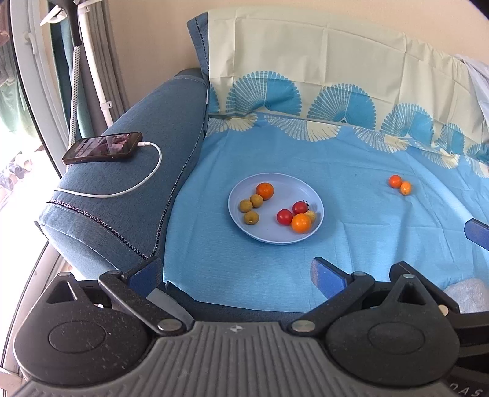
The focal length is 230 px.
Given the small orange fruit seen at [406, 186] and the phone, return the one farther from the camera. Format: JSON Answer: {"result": "small orange fruit"}
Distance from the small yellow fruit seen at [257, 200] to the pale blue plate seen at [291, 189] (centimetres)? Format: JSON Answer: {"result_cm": 9.3}
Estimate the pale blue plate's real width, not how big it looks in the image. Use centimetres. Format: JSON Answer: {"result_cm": 19.4}
